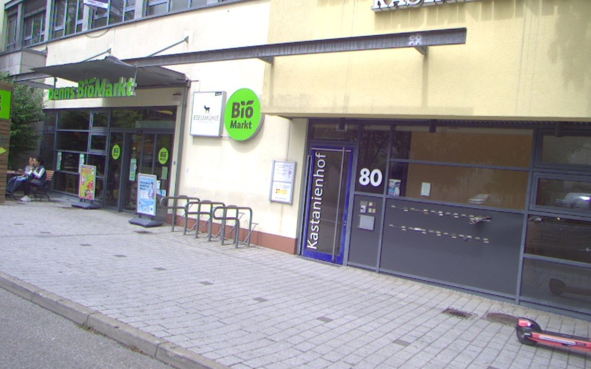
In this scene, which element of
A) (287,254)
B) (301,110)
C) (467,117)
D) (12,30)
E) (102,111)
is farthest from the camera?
(12,30)

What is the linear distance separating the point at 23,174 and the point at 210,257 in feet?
27.3

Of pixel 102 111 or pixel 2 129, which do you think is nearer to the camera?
pixel 2 129

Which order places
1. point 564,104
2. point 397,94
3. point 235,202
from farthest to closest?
point 235,202
point 397,94
point 564,104

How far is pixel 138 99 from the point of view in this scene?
1283cm

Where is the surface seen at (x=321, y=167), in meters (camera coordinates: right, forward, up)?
(0.53, 9.24, 0.32)

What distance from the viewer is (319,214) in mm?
9206

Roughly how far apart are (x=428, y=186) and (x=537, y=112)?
224 centimetres

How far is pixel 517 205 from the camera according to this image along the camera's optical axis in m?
8.52

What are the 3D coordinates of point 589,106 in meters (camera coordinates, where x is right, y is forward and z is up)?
(3.81, 5.92, 0.98)

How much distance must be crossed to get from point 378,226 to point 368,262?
0.67 metres

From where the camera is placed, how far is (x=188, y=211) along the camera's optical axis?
1121 cm

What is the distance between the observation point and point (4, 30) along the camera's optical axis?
67.1ft

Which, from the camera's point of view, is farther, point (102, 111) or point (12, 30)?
point (12, 30)

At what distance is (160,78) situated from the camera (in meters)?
11.2

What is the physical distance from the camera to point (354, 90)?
7831 mm

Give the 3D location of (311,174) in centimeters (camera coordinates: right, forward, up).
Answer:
(34, 935, 19)

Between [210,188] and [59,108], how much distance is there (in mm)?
8002

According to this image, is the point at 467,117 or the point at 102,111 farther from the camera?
the point at 102,111

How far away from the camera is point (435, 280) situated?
25.5 feet

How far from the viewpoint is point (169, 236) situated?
33.5ft

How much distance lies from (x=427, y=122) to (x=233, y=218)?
4734 mm

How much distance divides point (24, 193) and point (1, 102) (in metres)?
2.78
